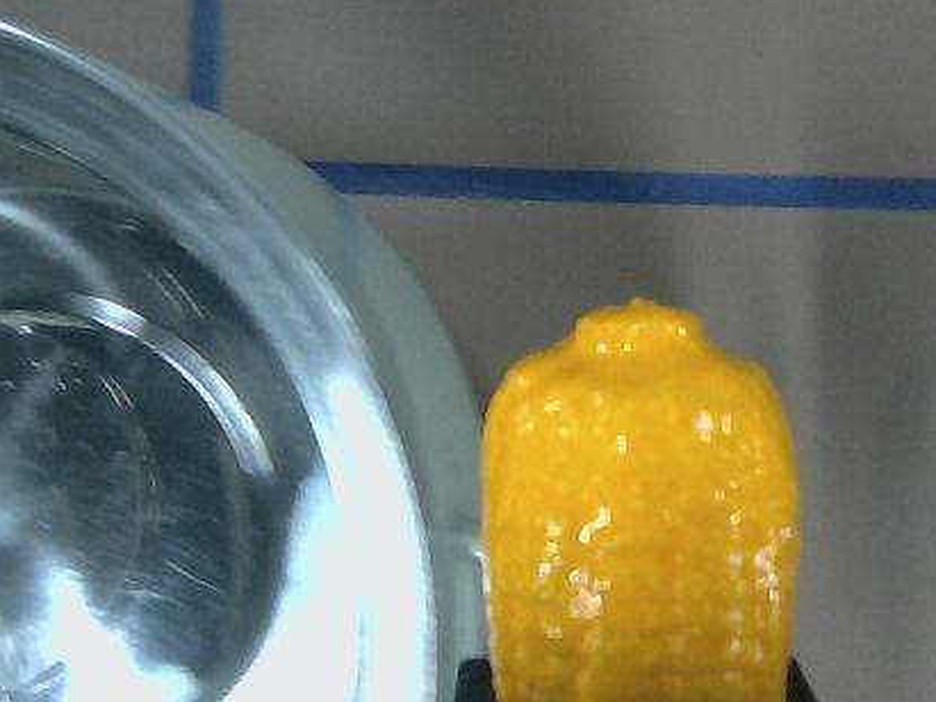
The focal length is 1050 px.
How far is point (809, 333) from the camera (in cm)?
32.9
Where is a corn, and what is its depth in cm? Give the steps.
Pixel: (638, 447)
Endpoints: (488, 593), (793, 593)
Span in the image = 793 - 488 = 305 px
Actual span ≈ 4.0 cm
Distance from the camera = focal length · actual span / span in the image = 1050 · 4.0 / 305 = 13.8 cm
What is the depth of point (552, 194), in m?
0.329
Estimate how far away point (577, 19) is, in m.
0.329
